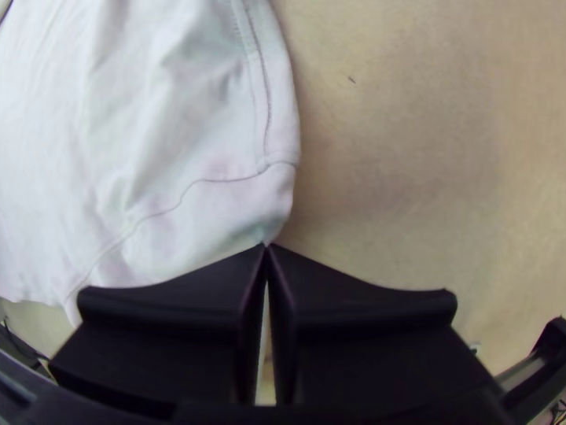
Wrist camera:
What's nearer the camera in this picture, the surface at <336, 33> or the surface at <431, 214>?
The surface at <336, 33>
Judging from the image, how far is the t-shirt seen at <126, 142> from the surface at <384, 73>?
About 0.138 m
Range to the t-shirt seen at <126, 142>?
About 0.129 m
How far does the camera sit from the surface at <337, 119>?
About 0.113 m
Could you tell me how far apart the surface at <337, 119> and the surface at <431, 214> really are?
About 0.067 m
